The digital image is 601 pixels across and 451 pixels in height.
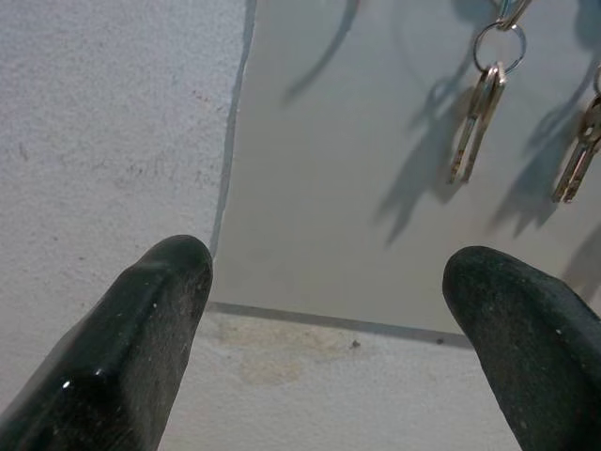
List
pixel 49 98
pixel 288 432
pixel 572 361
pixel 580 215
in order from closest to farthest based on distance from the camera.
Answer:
pixel 572 361, pixel 49 98, pixel 580 215, pixel 288 432

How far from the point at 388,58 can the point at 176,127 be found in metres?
0.109

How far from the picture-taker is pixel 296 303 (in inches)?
8.86

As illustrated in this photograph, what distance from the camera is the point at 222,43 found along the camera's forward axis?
0.586 feet

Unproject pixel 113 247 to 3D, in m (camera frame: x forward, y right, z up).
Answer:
(0.209, -0.105, -0.011)

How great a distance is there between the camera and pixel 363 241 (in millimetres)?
213

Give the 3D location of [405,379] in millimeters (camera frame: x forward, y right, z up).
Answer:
(253, 67, -101)

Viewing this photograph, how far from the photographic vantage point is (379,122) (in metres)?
0.191

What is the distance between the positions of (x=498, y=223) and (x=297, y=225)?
0.113 metres

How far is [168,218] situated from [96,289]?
63 millimetres

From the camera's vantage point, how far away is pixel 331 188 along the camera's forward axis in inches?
7.93

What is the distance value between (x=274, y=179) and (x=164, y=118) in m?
0.062

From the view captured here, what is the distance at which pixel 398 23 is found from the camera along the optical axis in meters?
0.177

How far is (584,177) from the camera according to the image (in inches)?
8.12

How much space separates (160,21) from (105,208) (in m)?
0.097

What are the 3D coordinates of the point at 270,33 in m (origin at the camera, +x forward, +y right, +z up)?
(0.177, -0.016, 0.091)

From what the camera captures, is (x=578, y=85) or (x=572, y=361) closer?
(x=572, y=361)

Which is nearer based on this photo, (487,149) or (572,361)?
(572,361)

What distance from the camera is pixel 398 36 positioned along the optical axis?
179mm

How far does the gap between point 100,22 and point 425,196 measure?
0.590 ft

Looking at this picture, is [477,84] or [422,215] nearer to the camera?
[477,84]

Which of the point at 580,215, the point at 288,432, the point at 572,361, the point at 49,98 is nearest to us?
the point at 572,361

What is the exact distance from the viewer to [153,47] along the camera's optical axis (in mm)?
177
